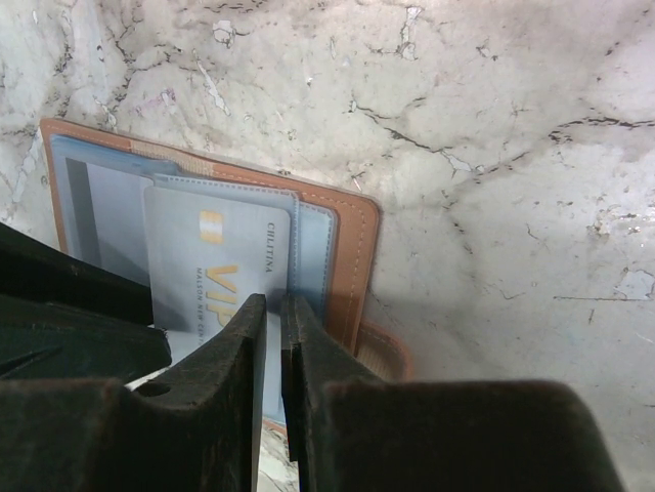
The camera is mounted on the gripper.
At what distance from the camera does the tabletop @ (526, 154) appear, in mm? 107 mm.
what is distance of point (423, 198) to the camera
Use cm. 12.3 cm.
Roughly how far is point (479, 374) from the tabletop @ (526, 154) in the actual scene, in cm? 6.5 cm.
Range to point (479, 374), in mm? 133 mm.
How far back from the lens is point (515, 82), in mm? 103 mm.
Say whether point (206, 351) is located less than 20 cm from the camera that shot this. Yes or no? Yes.
